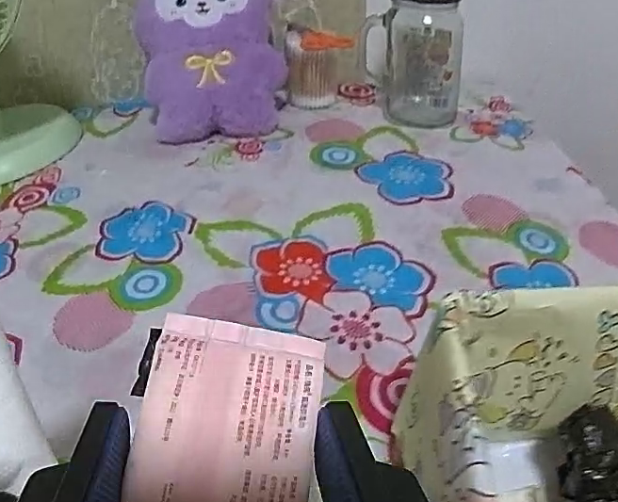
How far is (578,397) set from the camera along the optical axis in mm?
235

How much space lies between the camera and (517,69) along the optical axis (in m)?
0.696

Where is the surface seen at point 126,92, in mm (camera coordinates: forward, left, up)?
(651, 213, 191)

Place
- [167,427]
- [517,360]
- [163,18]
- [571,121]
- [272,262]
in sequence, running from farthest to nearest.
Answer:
[571,121] > [163,18] > [272,262] > [517,360] > [167,427]

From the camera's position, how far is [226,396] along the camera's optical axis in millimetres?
122

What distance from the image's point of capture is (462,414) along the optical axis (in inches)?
6.62

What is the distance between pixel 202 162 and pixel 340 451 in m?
0.440

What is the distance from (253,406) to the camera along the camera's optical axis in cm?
12.1

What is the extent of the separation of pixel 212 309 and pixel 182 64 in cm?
27.3

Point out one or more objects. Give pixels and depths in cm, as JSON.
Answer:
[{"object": "pink packet", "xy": [217, 494], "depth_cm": 10.7}]

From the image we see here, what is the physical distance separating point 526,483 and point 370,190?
0.281 m

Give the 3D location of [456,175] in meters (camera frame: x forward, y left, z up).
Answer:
(0.491, -0.129, 0.065)

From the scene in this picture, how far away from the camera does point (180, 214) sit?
439 mm

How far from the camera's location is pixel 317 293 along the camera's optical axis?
36.5 cm

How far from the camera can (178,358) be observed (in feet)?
0.416

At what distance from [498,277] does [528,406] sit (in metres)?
0.151

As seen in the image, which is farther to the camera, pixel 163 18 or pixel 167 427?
pixel 163 18

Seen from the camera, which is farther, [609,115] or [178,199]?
[609,115]
